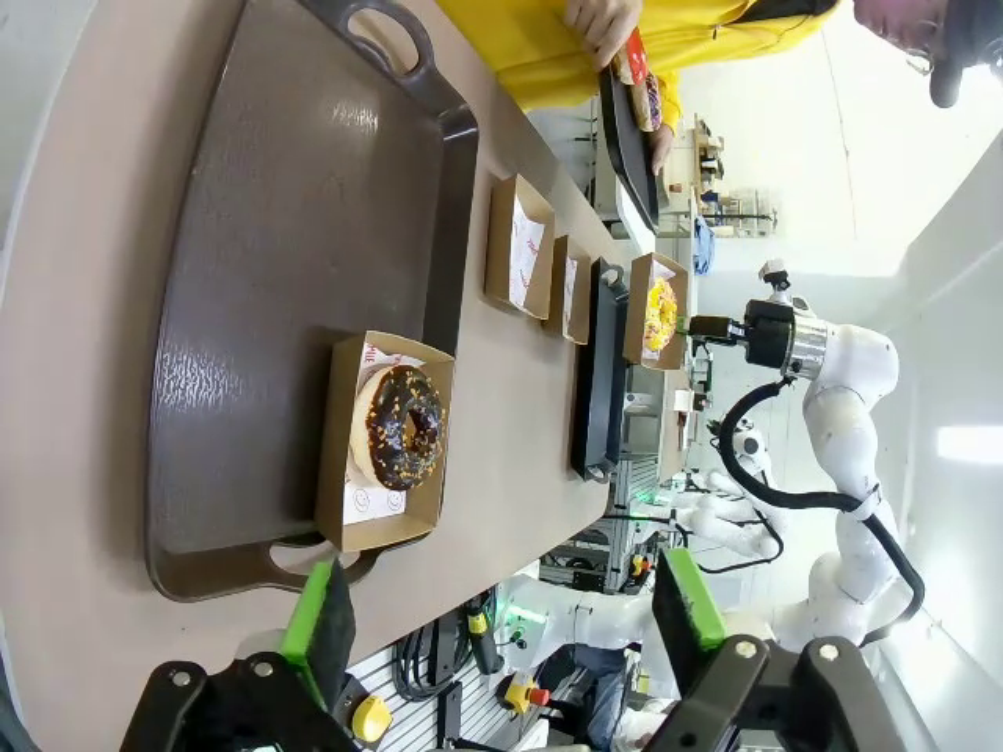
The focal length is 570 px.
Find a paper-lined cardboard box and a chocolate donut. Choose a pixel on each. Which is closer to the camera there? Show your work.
Paper-lined cardboard box: at (649, 267), depth: about 65.1 cm
Chocolate donut: at (395, 453), depth: about 39.2 cm
Comparison: 39.2 < 65.1
Closer to the camera: chocolate donut
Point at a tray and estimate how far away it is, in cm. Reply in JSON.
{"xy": [325, 212], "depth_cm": 35.8}
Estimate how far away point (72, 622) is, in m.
0.20
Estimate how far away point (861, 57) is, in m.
3.54
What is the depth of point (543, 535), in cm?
82.1
